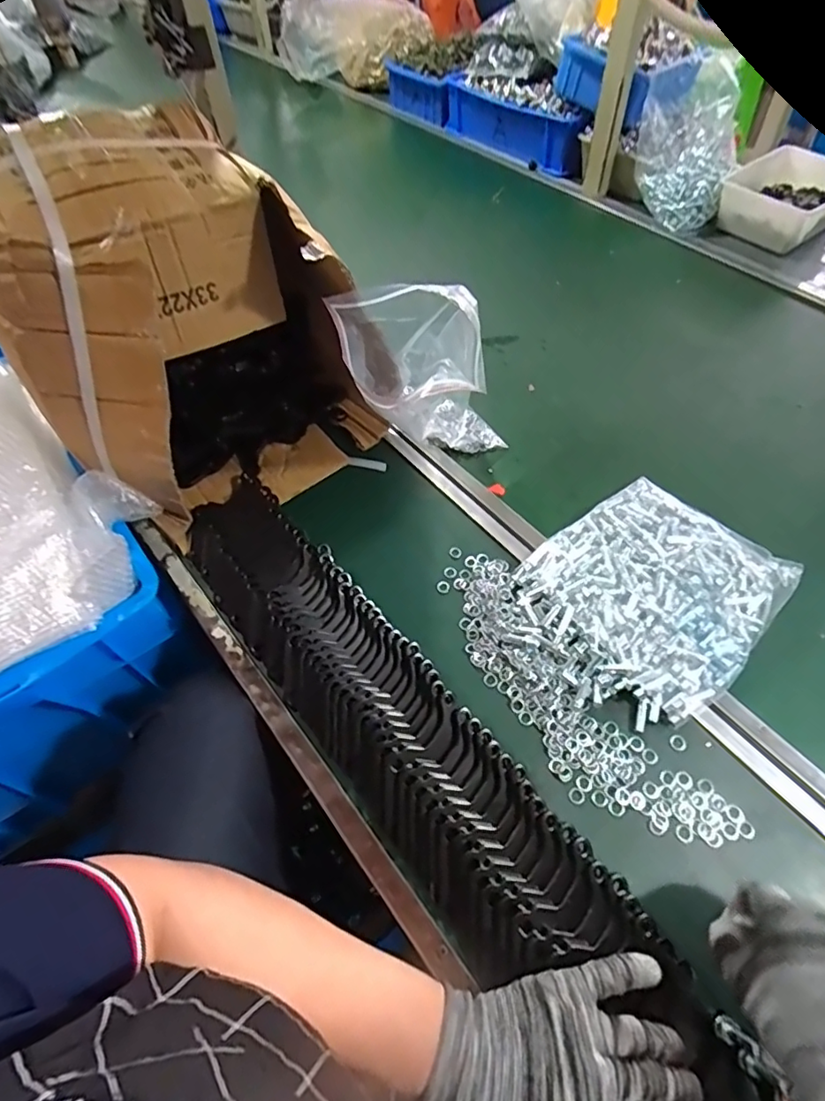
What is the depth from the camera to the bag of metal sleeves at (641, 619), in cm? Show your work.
Edge pixels: (541, 544), (739, 676)
True size across the line of sight ≈ 22.7 cm
Size in pixels = √((739 − 541)² + (676 − 544)²) = 238 px
Focal length ≈ 560 px
Distance from the camera = focal length × true size ÷ size in pixels = 560 × 22.7 ÷ 238 = 53.4 cm
